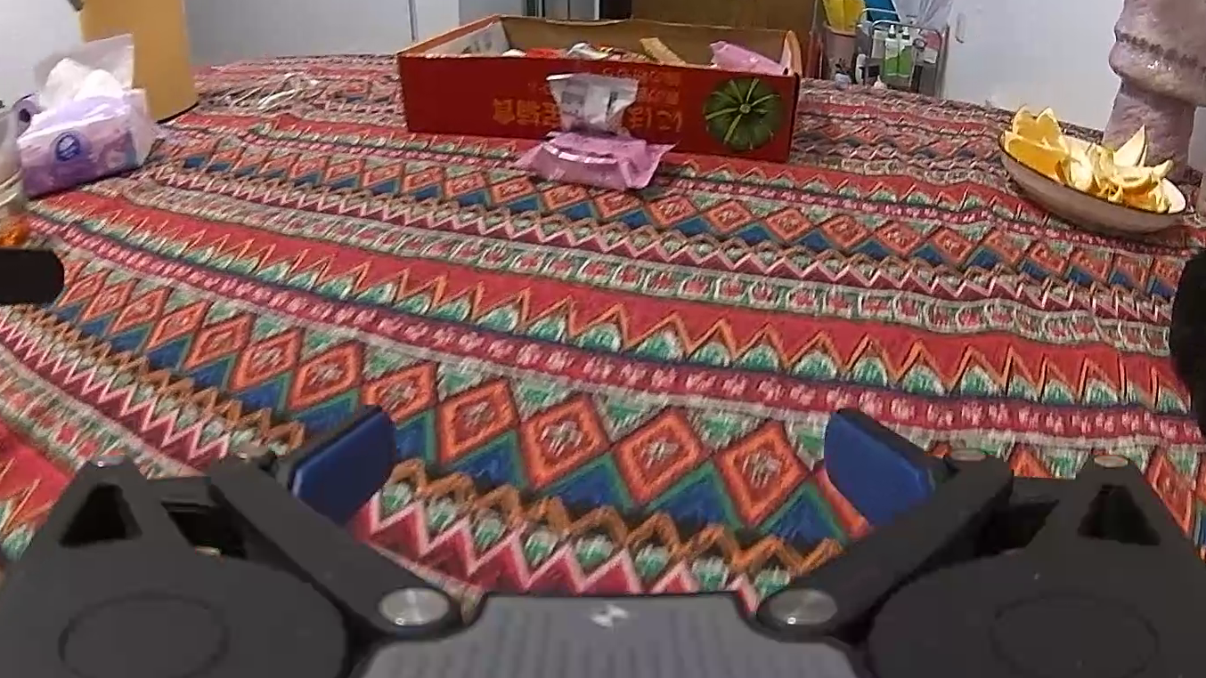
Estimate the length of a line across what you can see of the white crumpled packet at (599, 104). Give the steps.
Real size: about 5.4 cm
Edges: (554, 100), (628, 108)
Size in pixels = sqrt((628 - 554)^2 + (108 - 100)^2) = 74 px
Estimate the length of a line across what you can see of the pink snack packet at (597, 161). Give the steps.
Real size: about 9.0 cm
Edges: (526, 153), (657, 168)
Size in pixels = sqrt((657 - 526)^2 + (168 - 153)^2) = 132 px
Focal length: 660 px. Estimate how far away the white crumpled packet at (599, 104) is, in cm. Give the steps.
Distance from the camera = focal length * real size / size in pixels = 660 * 5.4 / 74 = 48.2 cm
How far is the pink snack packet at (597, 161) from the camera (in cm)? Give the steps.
Distance from the camera = focal length * real size / size in pixels = 660 * 9.0 / 132 = 45.0 cm
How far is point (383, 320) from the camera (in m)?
0.301
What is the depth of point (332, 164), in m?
0.485
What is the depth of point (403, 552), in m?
0.187
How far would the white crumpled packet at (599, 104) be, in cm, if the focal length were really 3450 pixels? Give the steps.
Distance from the camera = focal length * real size / size in pixels = 3450 * 5.4 / 74 = 251.8 cm
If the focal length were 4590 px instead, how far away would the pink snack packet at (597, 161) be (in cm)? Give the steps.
Distance from the camera = focal length * real size / size in pixels = 4590 * 9.0 / 132 = 313.0 cm
